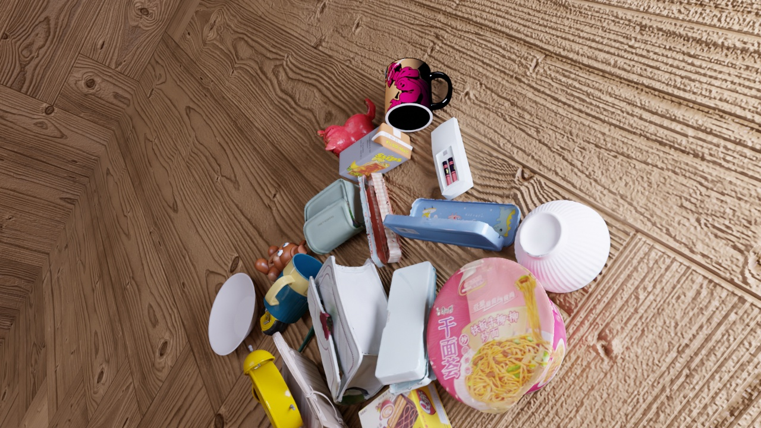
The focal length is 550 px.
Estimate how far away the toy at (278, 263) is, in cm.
106.6
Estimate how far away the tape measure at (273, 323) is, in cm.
106.4
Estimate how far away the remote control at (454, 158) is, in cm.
87.3
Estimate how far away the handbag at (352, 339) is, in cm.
85.6
